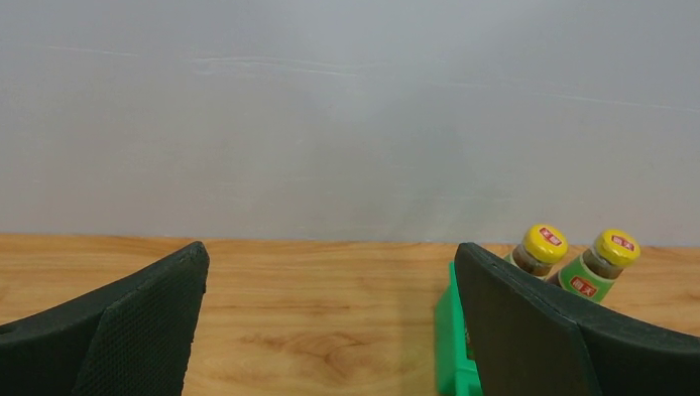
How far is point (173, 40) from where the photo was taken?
342 mm

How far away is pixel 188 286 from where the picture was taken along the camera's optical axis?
121mm

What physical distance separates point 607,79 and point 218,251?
0.454m

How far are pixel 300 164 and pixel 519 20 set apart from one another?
0.245 m

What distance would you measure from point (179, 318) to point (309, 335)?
0.363 metres

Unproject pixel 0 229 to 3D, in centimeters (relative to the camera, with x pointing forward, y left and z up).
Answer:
(45.8, 38.2, -3.4)

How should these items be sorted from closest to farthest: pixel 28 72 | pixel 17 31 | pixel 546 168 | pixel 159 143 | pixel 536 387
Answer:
pixel 536 387
pixel 17 31
pixel 28 72
pixel 159 143
pixel 546 168

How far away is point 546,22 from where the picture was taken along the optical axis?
381mm

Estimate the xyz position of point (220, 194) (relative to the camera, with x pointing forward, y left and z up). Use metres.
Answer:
(0.470, 0.142, 0.003)

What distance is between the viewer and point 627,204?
592 mm

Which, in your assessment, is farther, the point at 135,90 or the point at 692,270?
the point at 692,270

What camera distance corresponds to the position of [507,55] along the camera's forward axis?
0.400 metres

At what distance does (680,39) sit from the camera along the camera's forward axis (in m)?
0.415

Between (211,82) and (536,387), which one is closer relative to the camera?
(536,387)

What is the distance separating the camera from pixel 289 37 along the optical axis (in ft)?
1.169

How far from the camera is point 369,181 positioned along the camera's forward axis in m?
0.488

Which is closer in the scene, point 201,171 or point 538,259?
point 538,259

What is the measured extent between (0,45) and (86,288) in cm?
24.3

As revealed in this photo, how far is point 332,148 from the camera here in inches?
17.57

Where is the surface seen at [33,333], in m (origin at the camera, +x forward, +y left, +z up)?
(0.066, 0.050, -0.021)

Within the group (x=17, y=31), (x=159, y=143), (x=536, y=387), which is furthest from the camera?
(x=159, y=143)

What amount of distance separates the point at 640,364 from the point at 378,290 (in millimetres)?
460

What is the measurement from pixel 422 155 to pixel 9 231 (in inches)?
18.10
